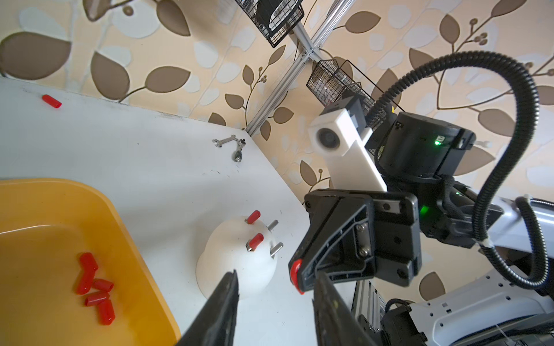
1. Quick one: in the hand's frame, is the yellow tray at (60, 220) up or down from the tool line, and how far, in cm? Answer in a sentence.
The gripper's vertical error to the yellow tray at (60, 220), expressed in its own frame, is 6.7cm down.
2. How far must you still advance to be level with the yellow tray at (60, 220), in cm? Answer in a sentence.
In the pointing direction, the distance still to close between the jaws and the yellow tray is 12.2cm.
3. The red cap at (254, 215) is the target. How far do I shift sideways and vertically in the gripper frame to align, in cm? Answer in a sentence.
Aligning the claw with the red cap at (254, 215) in the gripper's own frame takes 3.3cm to the left and 10.2cm down.
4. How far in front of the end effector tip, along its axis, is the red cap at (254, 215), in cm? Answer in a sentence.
The red cap at (254, 215) lies ahead of the gripper tips, along the gripper axis, by 17.5cm.
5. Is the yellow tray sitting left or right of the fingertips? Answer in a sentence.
Relative to my fingers, the yellow tray is on my left.
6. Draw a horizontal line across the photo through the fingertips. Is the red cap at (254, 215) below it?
No.
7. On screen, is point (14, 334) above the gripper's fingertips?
No.
